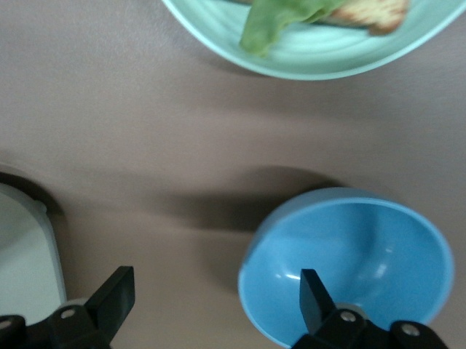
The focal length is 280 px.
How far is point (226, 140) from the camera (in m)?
0.20
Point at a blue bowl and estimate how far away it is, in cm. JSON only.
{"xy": [381, 258], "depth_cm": 22.3}
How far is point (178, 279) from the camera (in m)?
0.26
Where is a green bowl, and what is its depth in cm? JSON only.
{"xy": [311, 51], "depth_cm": 17.0}
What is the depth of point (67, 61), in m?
0.19
